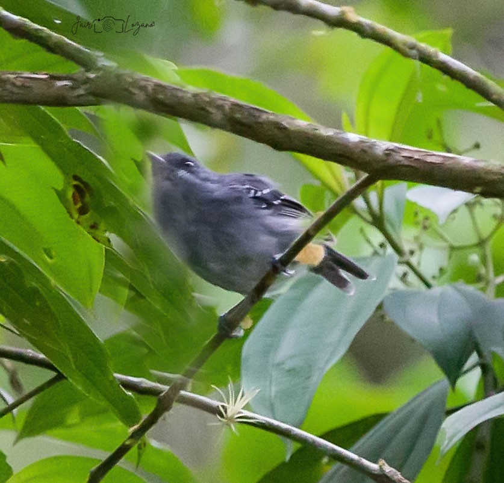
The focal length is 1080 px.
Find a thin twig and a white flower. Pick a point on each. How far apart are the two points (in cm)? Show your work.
Thin twig: at (230, 326), depth ~ 45.5 cm
White flower: at (235, 406), depth ~ 46.4 cm
Difference across the image ~ 3.5 cm
Depth difference = 46.4 - 45.5 = 0.9 cm
Straight-line distance = sqrt(difference across the image**2 + depth difference**2) = sqrt(3.5**2 + 0.9**2) = 3.6 cm
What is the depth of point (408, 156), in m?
0.402
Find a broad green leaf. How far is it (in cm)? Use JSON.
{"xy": [306, 339], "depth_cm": 53.7}
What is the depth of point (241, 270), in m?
0.509
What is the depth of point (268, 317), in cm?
55.1
